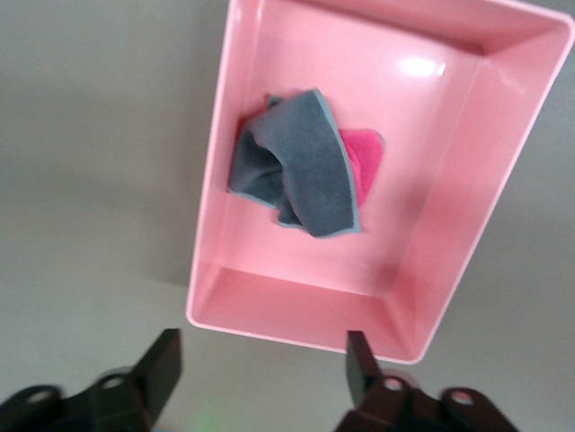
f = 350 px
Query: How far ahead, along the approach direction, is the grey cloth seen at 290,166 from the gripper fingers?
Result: Estimated 17.3 centimeters.
